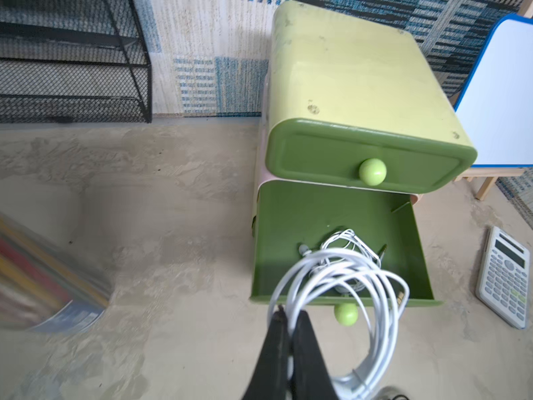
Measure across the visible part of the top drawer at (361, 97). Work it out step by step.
Real span ≈ 17.3 cm
Opposite edges: (269, 87), (452, 108)
Span in the image = √((452 − 269)² + (108 − 87)²) = 184 px
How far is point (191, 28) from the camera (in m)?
0.36
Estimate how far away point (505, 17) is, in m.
0.29
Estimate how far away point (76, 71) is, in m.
0.35
